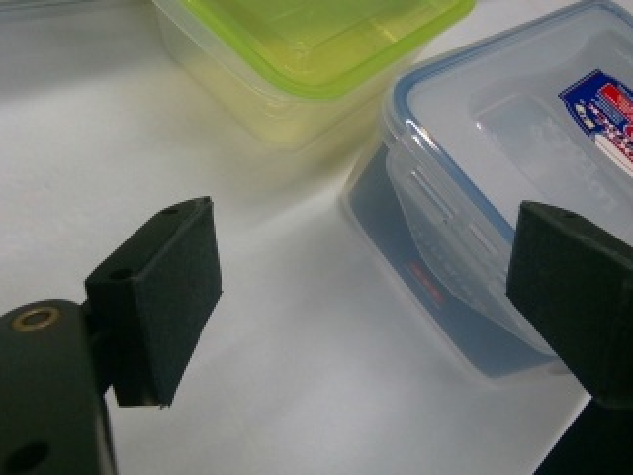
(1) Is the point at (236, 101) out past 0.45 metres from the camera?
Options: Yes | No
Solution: No
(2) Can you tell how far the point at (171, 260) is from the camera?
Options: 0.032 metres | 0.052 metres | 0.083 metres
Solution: 0.083 metres
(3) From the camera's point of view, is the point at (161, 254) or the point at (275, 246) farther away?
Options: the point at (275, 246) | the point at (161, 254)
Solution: the point at (275, 246)
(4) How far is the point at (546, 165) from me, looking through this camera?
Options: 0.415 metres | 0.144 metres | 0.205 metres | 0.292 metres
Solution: 0.144 metres
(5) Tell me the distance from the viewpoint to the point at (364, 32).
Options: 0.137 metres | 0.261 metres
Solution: 0.261 metres
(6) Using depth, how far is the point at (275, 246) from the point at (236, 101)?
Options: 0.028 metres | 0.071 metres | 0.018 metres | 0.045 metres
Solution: 0.071 metres
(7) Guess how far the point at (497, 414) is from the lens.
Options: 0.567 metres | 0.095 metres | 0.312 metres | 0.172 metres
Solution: 0.172 metres
